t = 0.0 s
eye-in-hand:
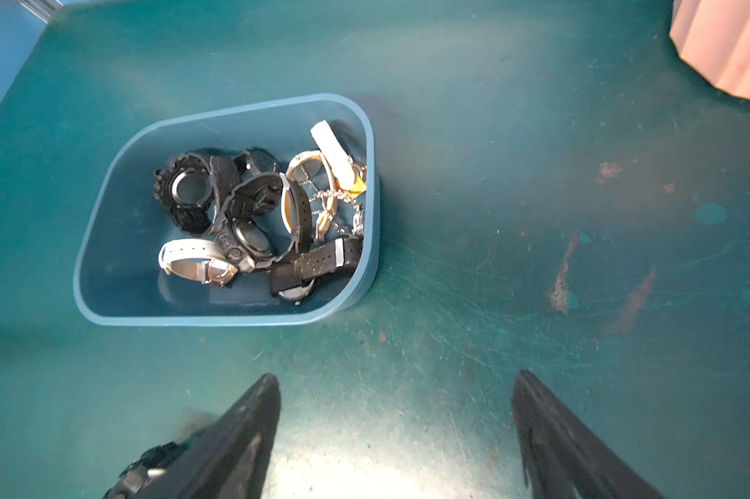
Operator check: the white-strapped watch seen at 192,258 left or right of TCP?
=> Left.
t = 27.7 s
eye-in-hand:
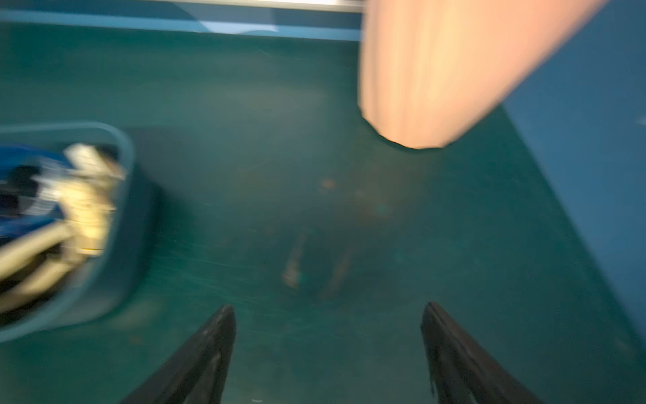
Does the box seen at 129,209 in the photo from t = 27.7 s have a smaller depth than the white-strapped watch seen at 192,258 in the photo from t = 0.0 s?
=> Yes.
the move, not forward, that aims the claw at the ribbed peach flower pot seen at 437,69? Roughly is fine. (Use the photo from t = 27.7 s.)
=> 10 centimeters right / 9 centimeters up.
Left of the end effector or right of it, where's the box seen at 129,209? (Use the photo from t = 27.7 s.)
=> Left.
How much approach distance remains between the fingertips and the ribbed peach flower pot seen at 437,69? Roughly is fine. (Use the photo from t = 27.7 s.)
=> 16 centimeters.
